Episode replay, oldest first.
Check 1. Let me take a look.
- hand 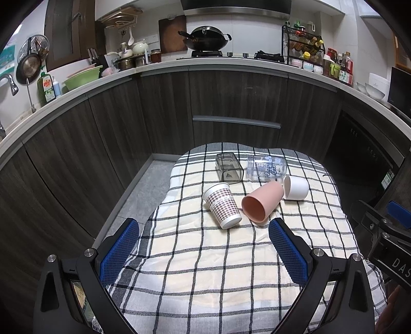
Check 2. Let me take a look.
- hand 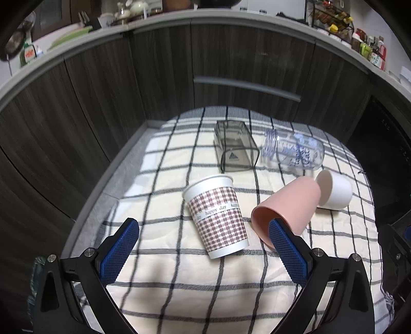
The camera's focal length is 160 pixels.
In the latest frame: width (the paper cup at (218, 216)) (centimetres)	5.7
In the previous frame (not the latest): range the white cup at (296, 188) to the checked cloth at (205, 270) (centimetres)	29.8
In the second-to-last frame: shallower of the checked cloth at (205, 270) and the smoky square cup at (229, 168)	checked cloth
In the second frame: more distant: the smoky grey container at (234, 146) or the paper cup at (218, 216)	smoky grey container
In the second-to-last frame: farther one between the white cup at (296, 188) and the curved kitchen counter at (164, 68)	curved kitchen counter
